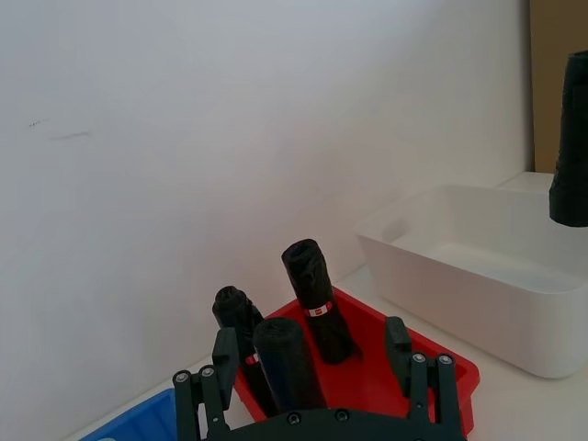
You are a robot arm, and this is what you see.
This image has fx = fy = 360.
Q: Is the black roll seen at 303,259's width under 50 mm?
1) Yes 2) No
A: 1) Yes
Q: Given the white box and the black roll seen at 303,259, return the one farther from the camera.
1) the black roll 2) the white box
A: 2) the white box
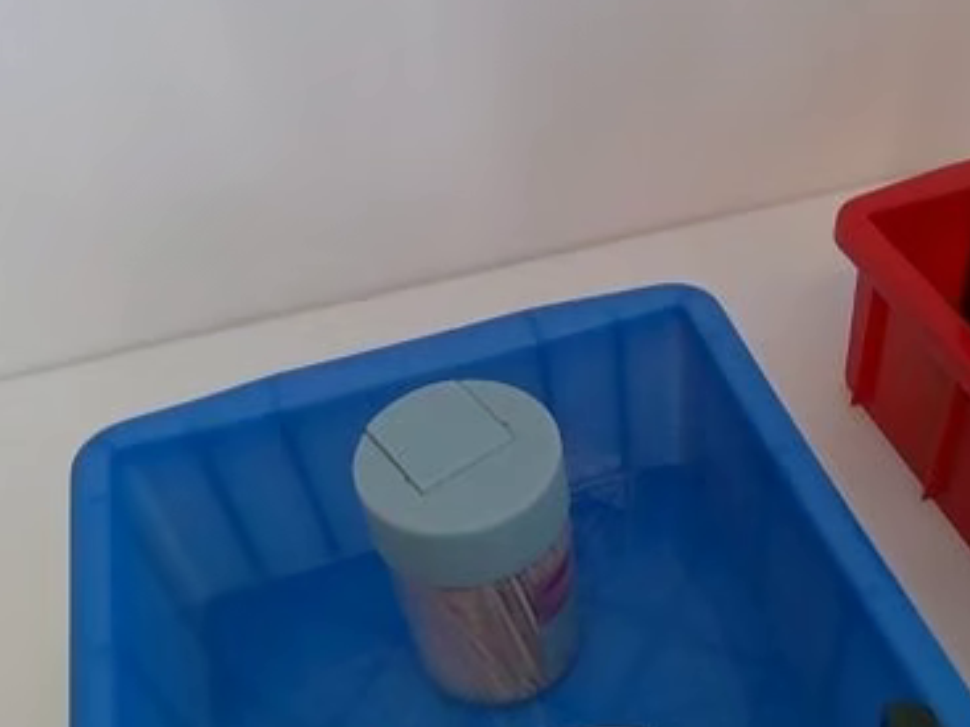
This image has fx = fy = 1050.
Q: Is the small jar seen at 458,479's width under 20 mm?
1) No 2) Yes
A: 1) No
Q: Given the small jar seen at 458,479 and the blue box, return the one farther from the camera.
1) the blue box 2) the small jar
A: 1) the blue box
